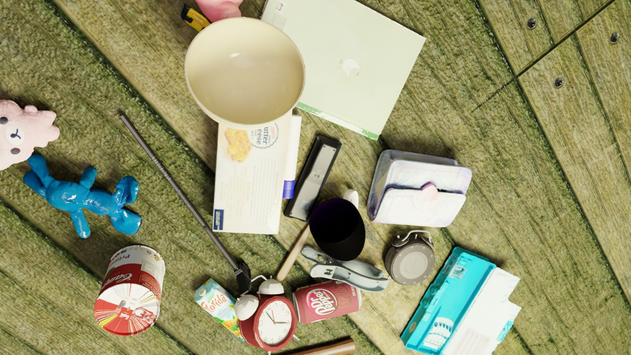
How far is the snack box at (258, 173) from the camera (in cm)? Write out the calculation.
Opposite edges: (285, 115), (277, 234)
Actual size: about 18.2 cm
Size in the image = sqrt((285 - 277)^2 + (234 - 115)^2) = 119 px
Focal length: about 450 px
Distance = focal length * actual size / size in the image = 450 * 18.2 / 119 = 68.8 cm
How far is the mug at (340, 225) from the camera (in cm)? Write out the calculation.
Opposite edges: (337, 198), (338, 260)
Actual size: about 10.4 cm
Size in the image = sqrt((338 - 337)^2 + (260 - 198)^2) = 62 px
Distance = focal length * actual size / size in the image = 450 * 10.4 / 62 = 75.5 cm
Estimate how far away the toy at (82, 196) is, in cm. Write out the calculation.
Opposite edges: (24, 175), (134, 202)
Actual size: about 16.2 cm
Size in the image = sqrt((134 - 24)^2 + (202 - 175)^2) = 113 px
Distance = focal length * actual size / size in the image = 450 * 16.2 / 113 = 64.5 cm
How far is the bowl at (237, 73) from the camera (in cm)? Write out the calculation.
Opposite edges: (183, 71), (304, 71)
Actual size: about 15.9 cm
Size in the image = 304 - 183 = 121 px
Distance = focal length * actual size / size in the image = 450 * 15.9 / 121 = 59.1 cm
